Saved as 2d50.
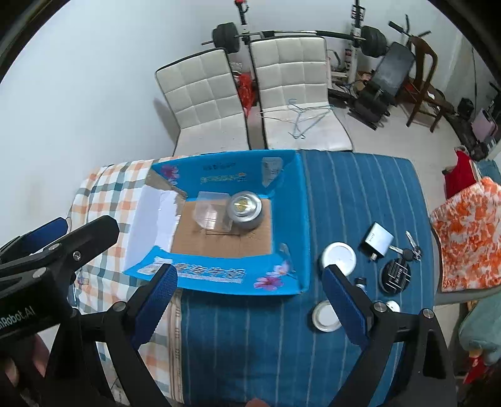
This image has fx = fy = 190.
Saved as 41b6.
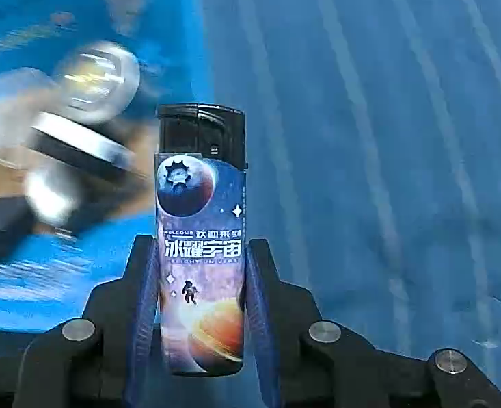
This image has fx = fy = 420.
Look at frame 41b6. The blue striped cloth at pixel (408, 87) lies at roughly 324 mm from the camera.
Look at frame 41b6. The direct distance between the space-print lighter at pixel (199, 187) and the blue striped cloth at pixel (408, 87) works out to 271 mm.
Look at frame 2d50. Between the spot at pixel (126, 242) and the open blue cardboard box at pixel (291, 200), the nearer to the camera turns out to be the open blue cardboard box at pixel (291, 200).
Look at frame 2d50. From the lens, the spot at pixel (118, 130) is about 766 mm away.
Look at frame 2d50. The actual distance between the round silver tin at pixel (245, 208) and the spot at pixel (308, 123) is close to 773 mm.
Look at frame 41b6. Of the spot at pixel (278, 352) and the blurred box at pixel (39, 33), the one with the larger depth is the blurred box at pixel (39, 33).
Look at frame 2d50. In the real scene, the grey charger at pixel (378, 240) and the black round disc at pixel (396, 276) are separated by 91 mm, point to point.
